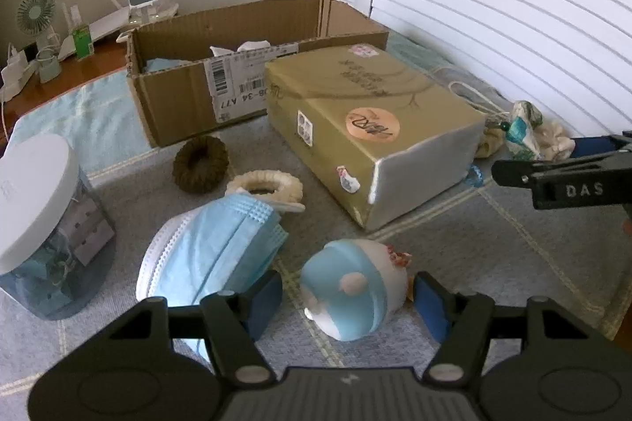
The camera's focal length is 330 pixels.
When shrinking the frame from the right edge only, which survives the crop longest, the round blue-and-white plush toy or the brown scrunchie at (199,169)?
The brown scrunchie.

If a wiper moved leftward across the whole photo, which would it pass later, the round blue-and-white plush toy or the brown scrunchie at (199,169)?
The brown scrunchie.

